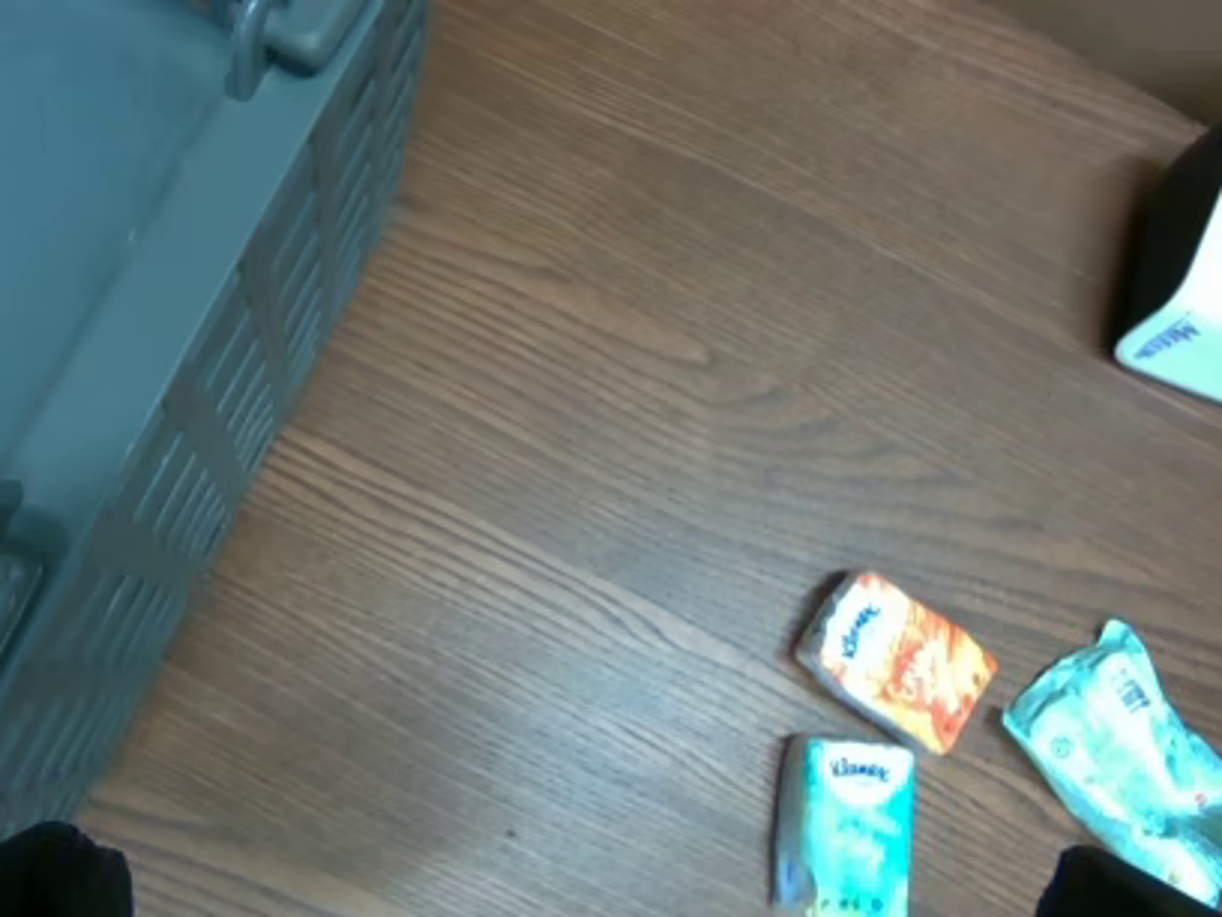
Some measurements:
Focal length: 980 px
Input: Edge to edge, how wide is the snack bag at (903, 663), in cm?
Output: 5.3 centimetres
